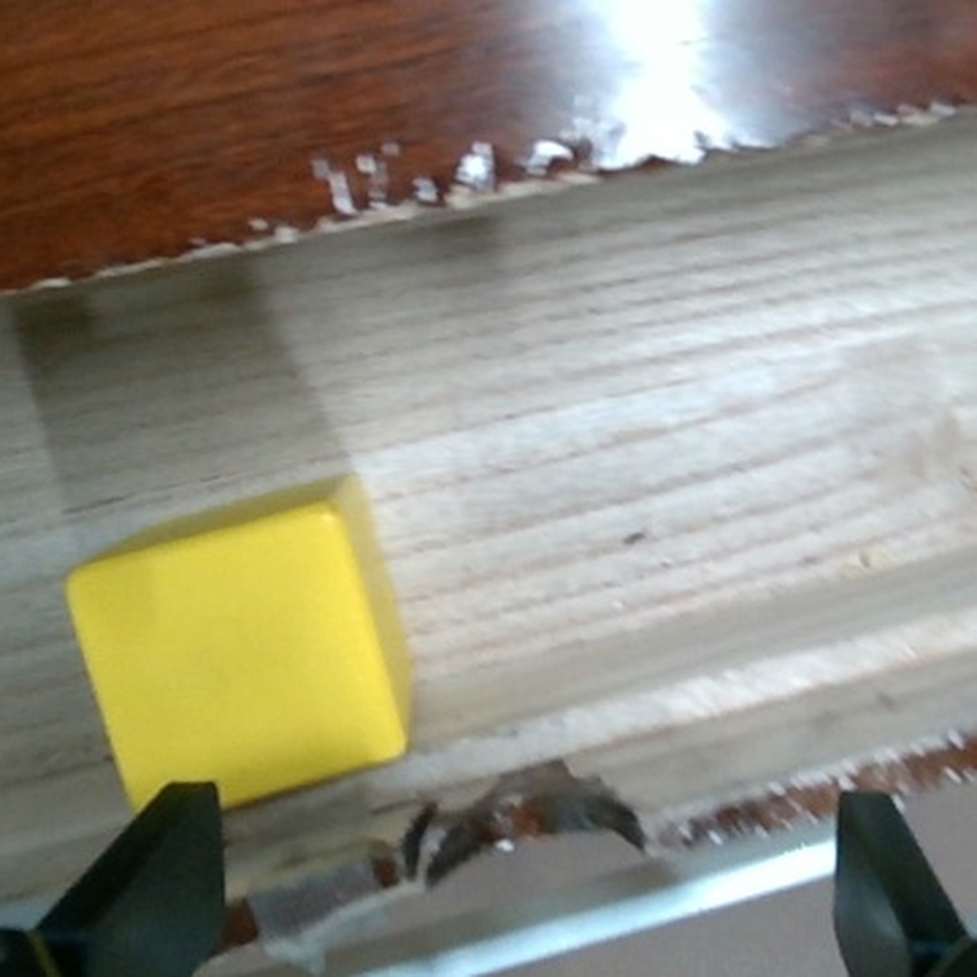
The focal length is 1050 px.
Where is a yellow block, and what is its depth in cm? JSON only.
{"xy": [236, 626], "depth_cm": 18.3}
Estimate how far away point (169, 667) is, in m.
0.182
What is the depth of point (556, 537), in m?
0.242
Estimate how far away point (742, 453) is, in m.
0.247
